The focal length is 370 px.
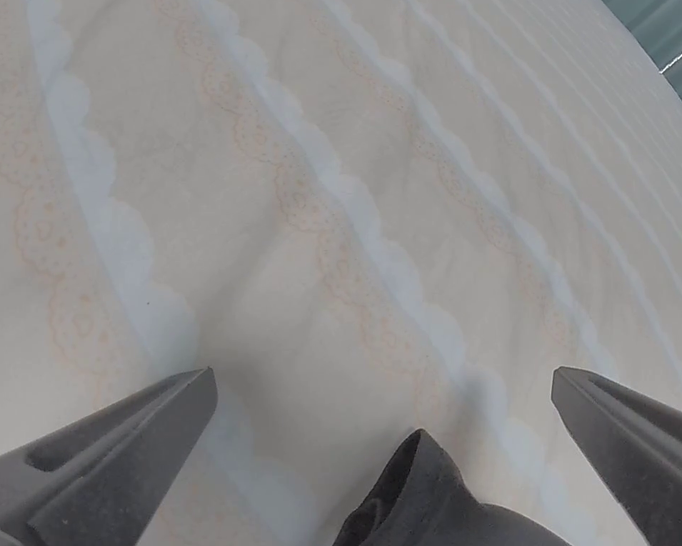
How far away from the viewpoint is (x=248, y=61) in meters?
0.142

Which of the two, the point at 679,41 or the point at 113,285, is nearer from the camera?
the point at 113,285

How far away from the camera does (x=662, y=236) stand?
0.866 feet

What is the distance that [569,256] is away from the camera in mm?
186

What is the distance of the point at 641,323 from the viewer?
19.9 centimetres

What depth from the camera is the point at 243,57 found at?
142mm

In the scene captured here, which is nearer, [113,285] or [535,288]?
[113,285]

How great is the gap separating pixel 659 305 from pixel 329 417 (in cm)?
25.9

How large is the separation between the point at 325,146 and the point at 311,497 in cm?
12.2

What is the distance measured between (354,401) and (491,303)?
0.073m

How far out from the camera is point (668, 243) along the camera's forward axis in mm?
266

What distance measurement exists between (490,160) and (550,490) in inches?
6.44

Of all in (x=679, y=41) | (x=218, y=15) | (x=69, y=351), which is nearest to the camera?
(x=69, y=351)

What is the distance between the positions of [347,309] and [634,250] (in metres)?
0.240

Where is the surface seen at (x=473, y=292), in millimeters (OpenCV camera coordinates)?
(54, 9, 148)

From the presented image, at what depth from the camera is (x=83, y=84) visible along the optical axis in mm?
108

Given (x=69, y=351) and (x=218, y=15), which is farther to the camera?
(x=218, y=15)

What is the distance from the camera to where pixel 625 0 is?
2.705ft

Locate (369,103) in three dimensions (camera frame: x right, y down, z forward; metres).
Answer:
(0.013, -0.080, 0.164)

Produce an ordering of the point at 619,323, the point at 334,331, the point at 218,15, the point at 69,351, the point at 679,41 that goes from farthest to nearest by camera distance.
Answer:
the point at 679,41 > the point at 619,323 > the point at 218,15 > the point at 334,331 > the point at 69,351

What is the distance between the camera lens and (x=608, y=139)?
0.932 ft

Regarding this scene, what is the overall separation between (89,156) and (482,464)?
16.8cm

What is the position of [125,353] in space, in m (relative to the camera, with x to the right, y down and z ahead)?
(-0.058, 0.023, 0.095)
